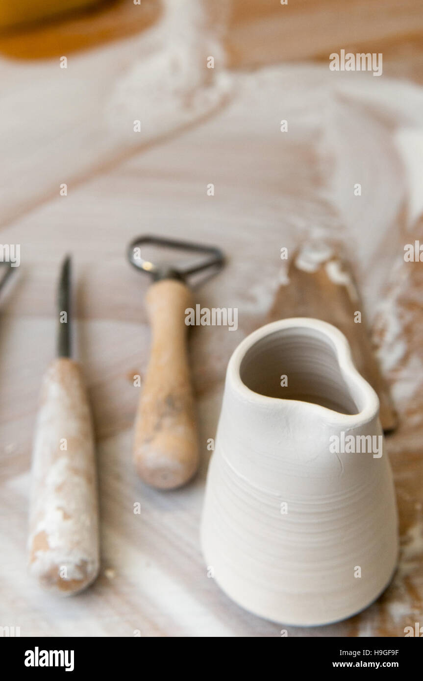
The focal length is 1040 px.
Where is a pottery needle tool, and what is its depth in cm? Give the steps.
Location: (64, 470)
Edge pixels: (64, 592), (66, 257)
Size in the image = √((66 - 64)² + (592 - 257)²) = 335 px
Physical size ≈ 13.1 cm
Depth = focal length × physical size / size in the image = 1040 × 13.1 / 335 = 40.7 cm
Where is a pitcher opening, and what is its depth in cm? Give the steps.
Location: (298, 369)
Edge pixels: (248, 350), (356, 396)
Size in the image = √((356 - 248)² + (396 - 350)²) = 117 px
Physical size ≈ 4.4 cm
Depth = focal length × physical size / size in the image = 1040 × 4.4 / 117 = 39.1 cm
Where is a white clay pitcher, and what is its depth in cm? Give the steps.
Location: (299, 481)
Edge pixels: (291, 321), (307, 623)
Size in the image = √((307 - 291)² + (623 - 321)²) = 302 px
Physical size ≈ 10.7 cm
Depth = focal length × physical size / size in the image = 1040 × 10.7 / 302 = 36.8 cm
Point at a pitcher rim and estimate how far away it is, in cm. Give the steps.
Location: (342, 364)
Edge pixels: (239, 344), (377, 397)
Size in the image = √((377 - 239)² + (397 - 344)²) = 148 px
Physical size ≈ 5.1 cm
Depth = focal length × physical size / size in the image = 1040 × 5.1 / 148 = 35.8 cm
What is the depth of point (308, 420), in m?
0.344
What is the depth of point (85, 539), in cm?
39.1
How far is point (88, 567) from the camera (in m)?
0.389
